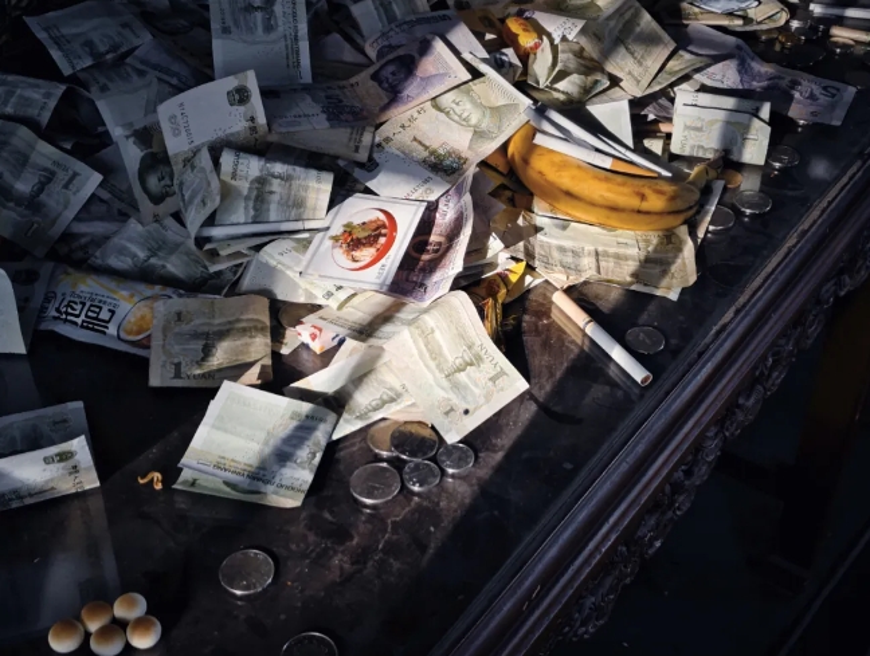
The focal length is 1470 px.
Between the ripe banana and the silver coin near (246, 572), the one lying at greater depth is the ripe banana.
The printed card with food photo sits 88.9 centimetres from the camera.
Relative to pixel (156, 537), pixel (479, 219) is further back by 15.4 centimetres.
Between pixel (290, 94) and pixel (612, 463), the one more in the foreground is pixel (612, 463).
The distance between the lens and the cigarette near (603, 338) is 86.9 centimetres.
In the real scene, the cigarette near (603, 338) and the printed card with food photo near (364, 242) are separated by 15.5 centimetres, point to point.
